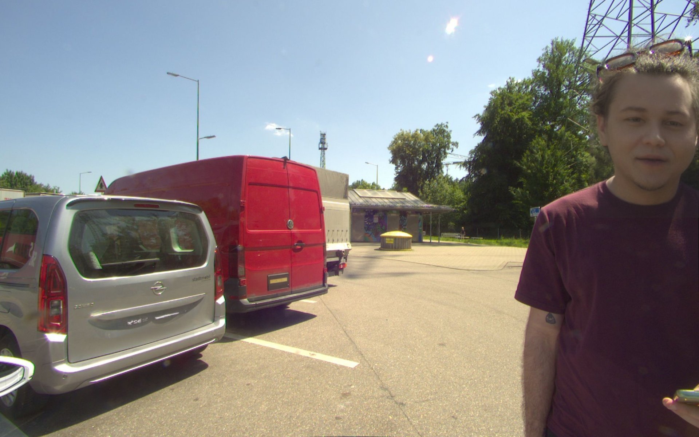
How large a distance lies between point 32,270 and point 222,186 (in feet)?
8.78

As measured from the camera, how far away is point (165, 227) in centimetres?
424

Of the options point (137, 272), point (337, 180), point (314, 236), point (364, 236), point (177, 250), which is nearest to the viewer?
point (137, 272)

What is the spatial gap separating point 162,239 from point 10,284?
149cm

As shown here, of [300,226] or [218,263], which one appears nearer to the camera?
[218,263]

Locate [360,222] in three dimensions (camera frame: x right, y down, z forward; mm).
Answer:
(833, -239, 29242)

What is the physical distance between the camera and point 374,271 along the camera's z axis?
12638 millimetres

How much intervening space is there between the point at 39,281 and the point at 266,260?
2.74 meters

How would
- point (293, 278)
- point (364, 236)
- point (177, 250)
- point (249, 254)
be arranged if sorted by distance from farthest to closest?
point (364, 236), point (293, 278), point (249, 254), point (177, 250)

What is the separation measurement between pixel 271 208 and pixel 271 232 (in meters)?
0.34

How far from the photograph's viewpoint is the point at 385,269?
13.1 metres

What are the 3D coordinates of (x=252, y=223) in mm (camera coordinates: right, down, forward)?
(-1368, -29, 5001)

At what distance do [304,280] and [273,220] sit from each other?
1.10 metres

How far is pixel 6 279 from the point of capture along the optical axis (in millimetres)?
2832

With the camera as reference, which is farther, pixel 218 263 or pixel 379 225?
pixel 379 225

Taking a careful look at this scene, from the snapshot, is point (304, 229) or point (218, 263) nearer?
point (218, 263)

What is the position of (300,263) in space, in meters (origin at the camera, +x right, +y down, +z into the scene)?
(-0.79, 0.58, 5.66)

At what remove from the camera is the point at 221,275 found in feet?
12.6

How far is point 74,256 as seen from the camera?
2858 mm

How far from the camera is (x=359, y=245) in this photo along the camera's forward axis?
81.3 feet

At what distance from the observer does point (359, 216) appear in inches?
1149

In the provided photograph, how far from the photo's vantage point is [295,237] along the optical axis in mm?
5587

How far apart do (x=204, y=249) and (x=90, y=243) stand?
976 millimetres
